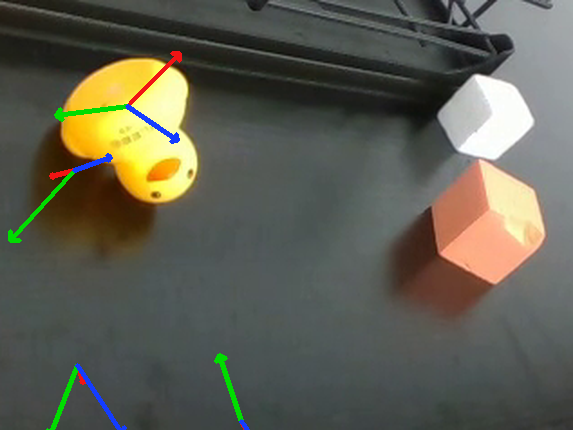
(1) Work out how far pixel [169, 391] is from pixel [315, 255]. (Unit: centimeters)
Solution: 11.6 cm.
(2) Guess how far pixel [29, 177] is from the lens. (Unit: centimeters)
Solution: 37.8 cm.
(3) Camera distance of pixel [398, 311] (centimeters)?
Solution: 45.6 cm.
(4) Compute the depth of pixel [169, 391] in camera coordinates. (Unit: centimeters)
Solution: 35.0 cm.
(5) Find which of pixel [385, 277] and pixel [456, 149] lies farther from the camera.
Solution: Pixel [456, 149].
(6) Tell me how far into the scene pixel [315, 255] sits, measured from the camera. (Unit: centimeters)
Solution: 44.7 cm.
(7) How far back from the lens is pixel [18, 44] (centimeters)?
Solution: 42.2 cm.
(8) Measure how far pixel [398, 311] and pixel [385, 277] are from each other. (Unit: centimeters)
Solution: 1.9 cm.
